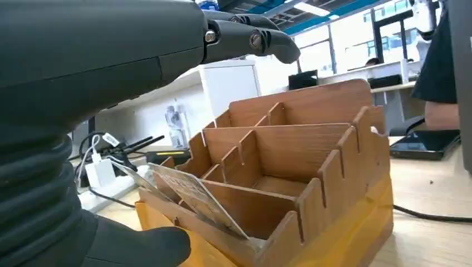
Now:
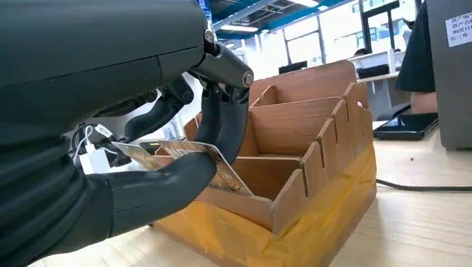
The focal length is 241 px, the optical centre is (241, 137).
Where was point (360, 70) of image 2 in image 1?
[372, 80]
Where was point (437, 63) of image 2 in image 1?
[460, 81]
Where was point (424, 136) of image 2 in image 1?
[444, 156]
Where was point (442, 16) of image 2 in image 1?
[467, 32]
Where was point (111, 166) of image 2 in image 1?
[116, 175]
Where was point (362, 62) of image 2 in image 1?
[374, 72]
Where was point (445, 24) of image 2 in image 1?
[470, 40]
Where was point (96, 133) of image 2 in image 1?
[103, 142]
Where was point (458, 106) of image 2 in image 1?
out of view
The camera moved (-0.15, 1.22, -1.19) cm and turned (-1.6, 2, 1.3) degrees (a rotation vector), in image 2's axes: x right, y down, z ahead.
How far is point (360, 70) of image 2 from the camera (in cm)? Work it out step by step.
Same point in image 1: (372, 80)
Lens distortion: small
With the camera's turn undone = (372, 80) rotated by (1.6, -2, -1.3) degrees = (361, 71)
Parallax in x = 361 - 360 = 1 px, too small to triangulate
Depth ~ 215.9 cm
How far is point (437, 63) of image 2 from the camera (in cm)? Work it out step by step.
Same point in image 1: (460, 81)
Lens distortion: small
With the camera's turn undone = (460, 81) rotated by (1.6, -2, -1.3) degrees = (445, 71)
Parallax in x = 445 - 437 = 8 px, too small to triangulate
Depth ~ 26.1 cm
